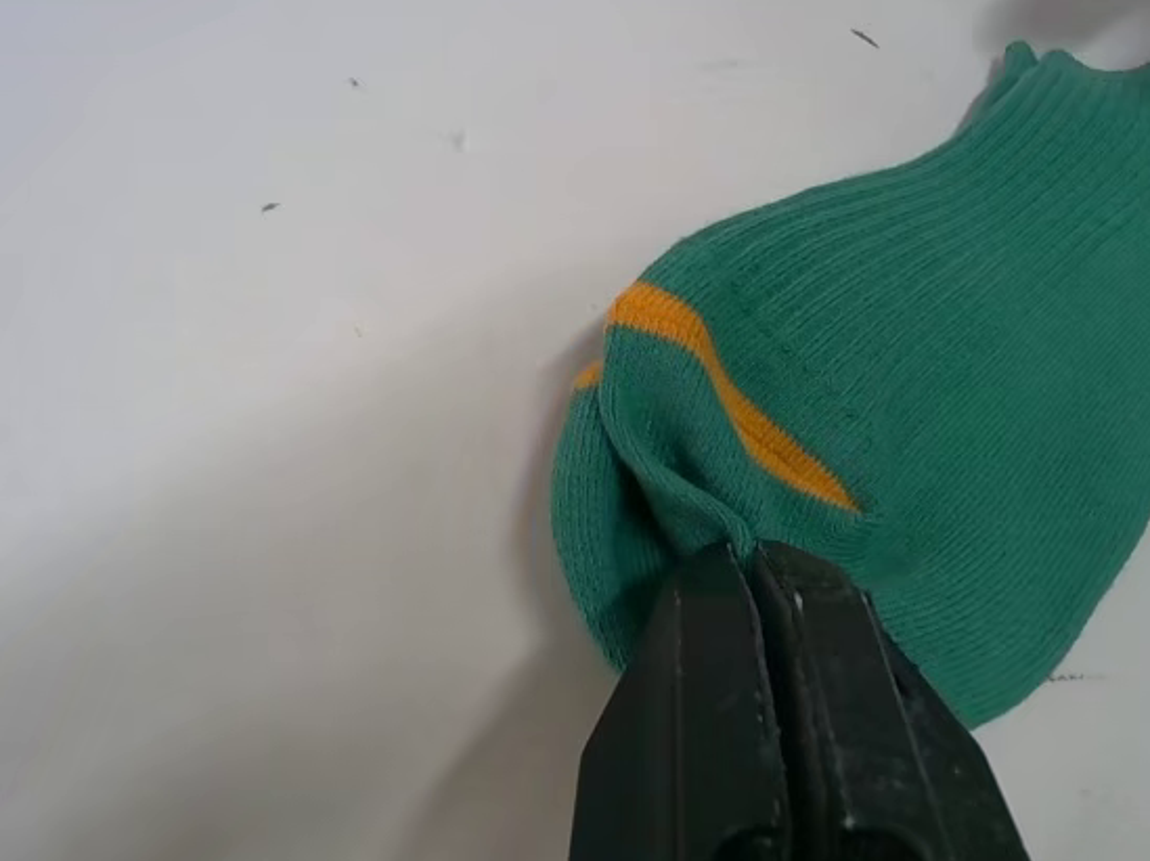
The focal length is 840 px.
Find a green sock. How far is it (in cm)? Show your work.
Pixel: (943, 371)
Opposite edges: (828, 184), (1084, 619)
Size in pixels = √((1084 - 828)² + (619 - 184)²) = 505 px
Physical size ≈ 8.0 cm
Distance from the camera = focal length × physical size / size in pixels = 840 × 8.0 / 505 = 13.3 cm
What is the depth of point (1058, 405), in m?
0.142
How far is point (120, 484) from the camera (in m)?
0.092
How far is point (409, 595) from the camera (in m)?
0.098
